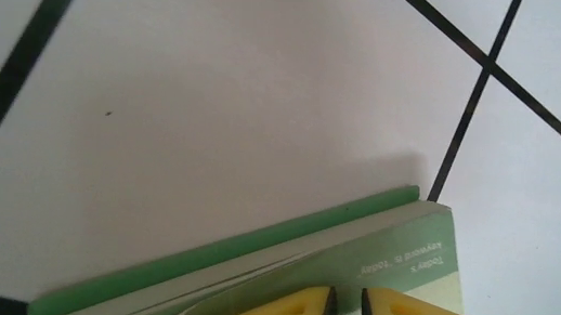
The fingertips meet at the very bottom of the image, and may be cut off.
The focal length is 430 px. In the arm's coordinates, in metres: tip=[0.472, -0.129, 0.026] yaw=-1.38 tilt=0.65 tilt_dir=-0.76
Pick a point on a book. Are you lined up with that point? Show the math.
Book: at (390, 238)
Spot straight below the gripper: (344, 305)
Gap right in the image ≈ 0.014 m
Gap up in the image ≈ 0.013 m
Image right, in the arm's axes = (cos(yaw), sin(yaw)) = (cos(-1.38), sin(-1.38)) = (0.190, -0.982)
Image up, in the arm's axes = (-sin(yaw), cos(yaw)) = (0.982, 0.190)
Move = gap right · image right + gap up · image up = 0.014 · (0.190, -0.982) + 0.013 · (0.982, 0.190) = (0.015, -0.011) m
New position = tip + move = (0.472, -0.129) + (0.015, -0.011) = (0.487, -0.140) m
Distance to move = √(0.015² + (-0.011)²) = 0.019 m
Lined up (within 0.02 m)? 0.019 < 0.02, so yes
